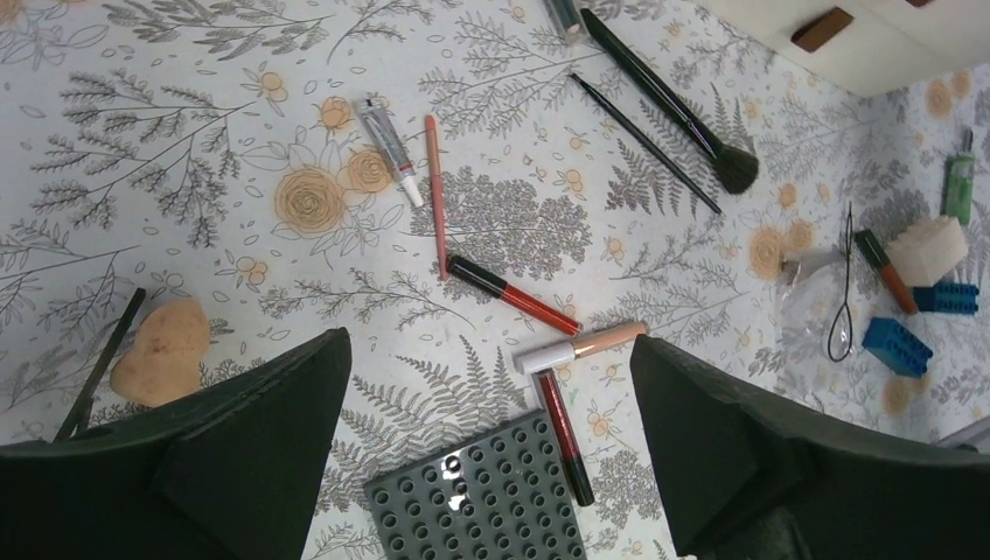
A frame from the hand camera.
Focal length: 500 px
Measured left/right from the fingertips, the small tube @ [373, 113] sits 3 in left.
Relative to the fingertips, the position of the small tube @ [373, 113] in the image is higher.
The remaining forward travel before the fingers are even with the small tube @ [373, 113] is 8 in.
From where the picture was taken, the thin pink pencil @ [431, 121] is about 13 in away.
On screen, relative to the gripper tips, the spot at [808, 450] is lower.
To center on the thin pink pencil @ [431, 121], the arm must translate left.
